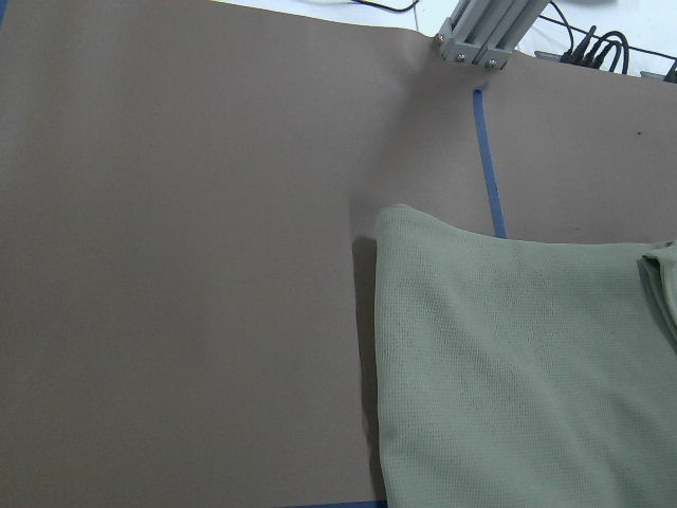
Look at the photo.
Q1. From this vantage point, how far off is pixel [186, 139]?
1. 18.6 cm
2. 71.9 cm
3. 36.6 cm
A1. 3

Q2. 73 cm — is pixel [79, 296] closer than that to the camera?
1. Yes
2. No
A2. 1

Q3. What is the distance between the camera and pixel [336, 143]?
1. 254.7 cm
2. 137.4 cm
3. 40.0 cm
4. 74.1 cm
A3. 3

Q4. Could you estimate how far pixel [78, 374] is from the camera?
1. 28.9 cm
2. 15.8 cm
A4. 1

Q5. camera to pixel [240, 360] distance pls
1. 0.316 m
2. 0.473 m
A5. 1

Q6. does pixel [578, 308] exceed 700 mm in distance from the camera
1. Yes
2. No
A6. 2

